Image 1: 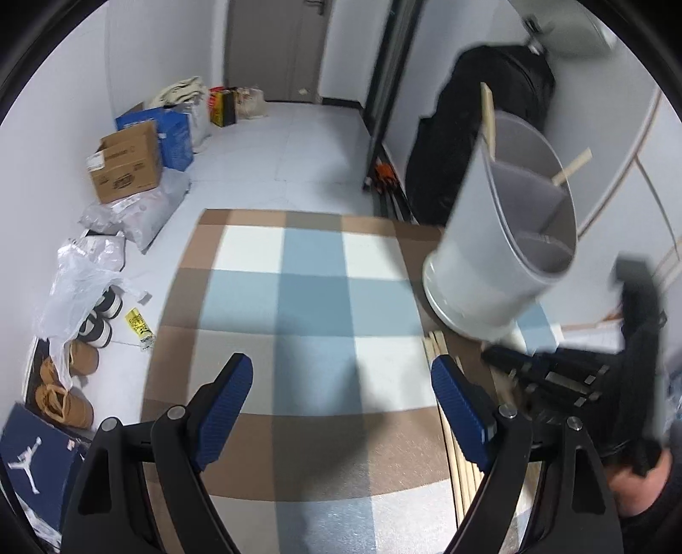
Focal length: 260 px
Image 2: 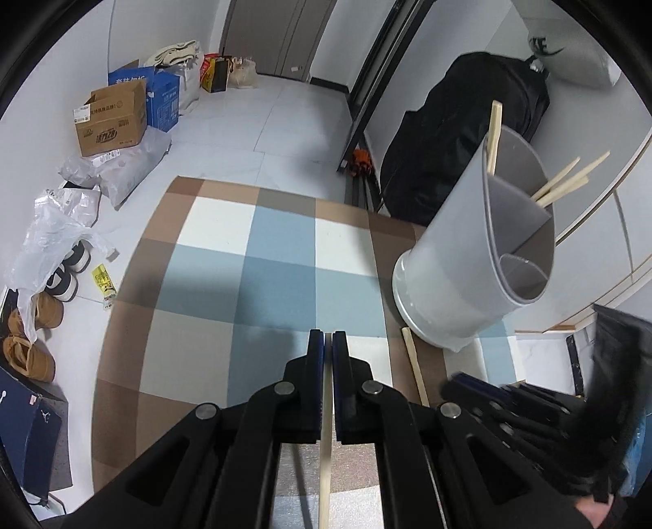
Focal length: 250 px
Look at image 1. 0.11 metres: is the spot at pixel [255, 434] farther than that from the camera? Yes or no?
Yes
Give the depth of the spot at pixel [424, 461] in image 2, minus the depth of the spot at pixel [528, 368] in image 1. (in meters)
-0.109
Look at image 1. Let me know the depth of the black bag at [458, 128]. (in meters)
0.371
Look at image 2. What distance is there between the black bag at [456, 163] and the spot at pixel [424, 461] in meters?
0.441
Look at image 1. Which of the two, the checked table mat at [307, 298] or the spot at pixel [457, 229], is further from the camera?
checked table mat at [307, 298]
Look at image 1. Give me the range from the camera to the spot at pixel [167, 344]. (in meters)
0.173
